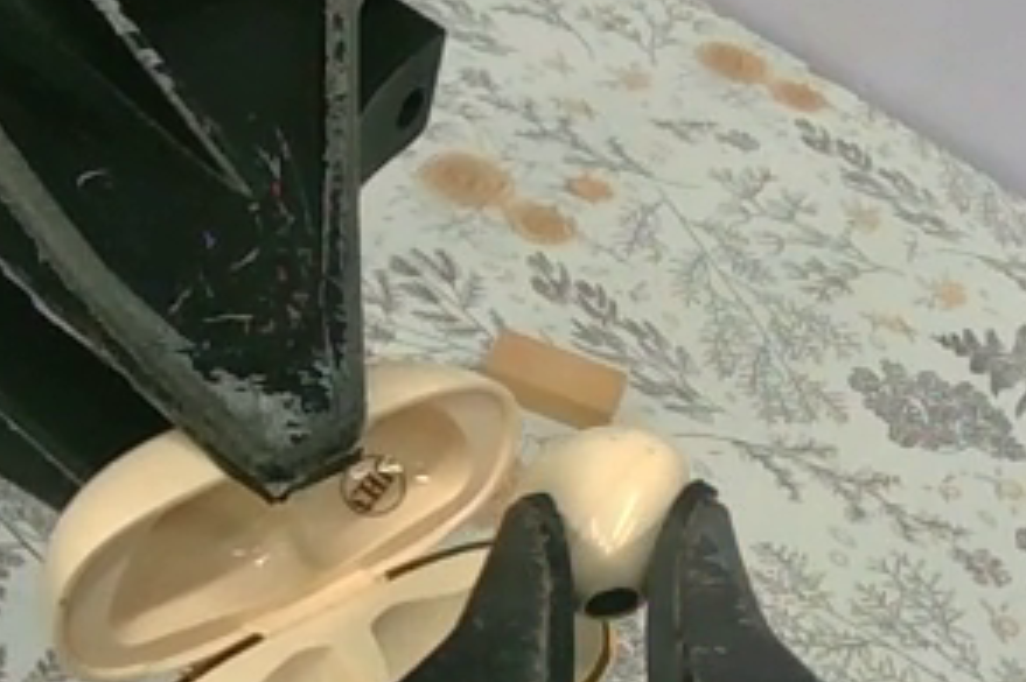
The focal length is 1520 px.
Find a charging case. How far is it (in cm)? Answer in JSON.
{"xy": [292, 596], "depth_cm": 15.3}
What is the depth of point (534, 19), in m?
0.777
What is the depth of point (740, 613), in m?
0.111
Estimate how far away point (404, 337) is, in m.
0.565
